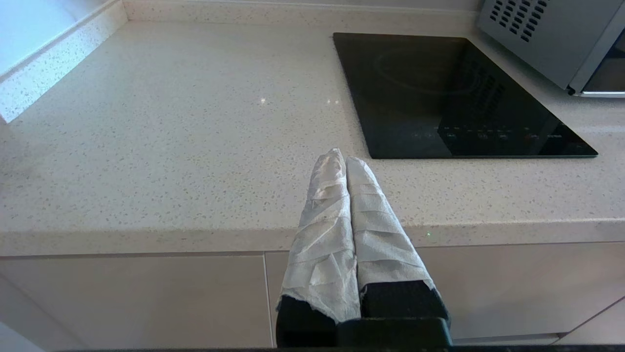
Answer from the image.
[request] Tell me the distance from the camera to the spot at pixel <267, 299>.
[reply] The depth of the spot at pixel <267, 299> is 37.1 centimeters.
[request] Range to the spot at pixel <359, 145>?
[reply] In camera coordinates, the spot at pixel <359, 145> has a depth of 40.5 centimeters.
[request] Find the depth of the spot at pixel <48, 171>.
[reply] Along the camera's viewing axis, the spot at pixel <48, 171> is 34.5 centimeters out.
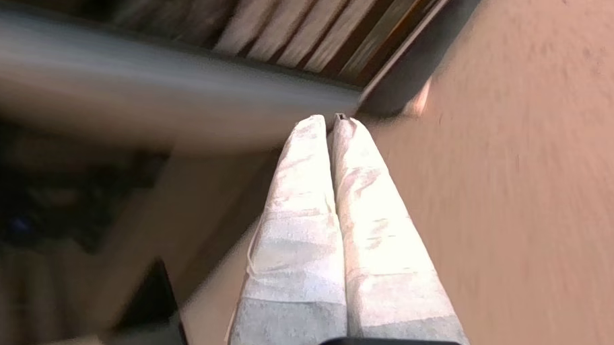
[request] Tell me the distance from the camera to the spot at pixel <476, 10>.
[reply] The depth of the spot at pixel <476, 10> is 29.1 centimeters.
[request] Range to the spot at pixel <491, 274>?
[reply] In camera coordinates, the spot at pixel <491, 274> has a depth of 28.4 centimeters.
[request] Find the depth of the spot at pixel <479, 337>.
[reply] Along the camera's viewing axis, the spot at pixel <479, 337> is 29.0 centimeters out.
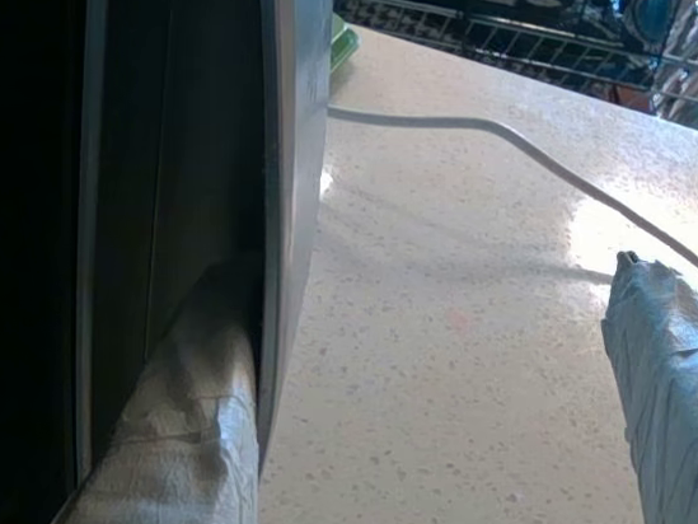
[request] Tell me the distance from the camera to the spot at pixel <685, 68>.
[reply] The depth of the spot at pixel <685, 68> is 124.6 centimeters.
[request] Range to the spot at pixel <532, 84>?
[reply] In camera coordinates, the spot at pixel <532, 84> has a depth of 78.1 centimeters.
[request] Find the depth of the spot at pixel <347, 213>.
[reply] Along the camera's viewing axis, the spot at pixel <347, 213> is 50.8 centimeters out.
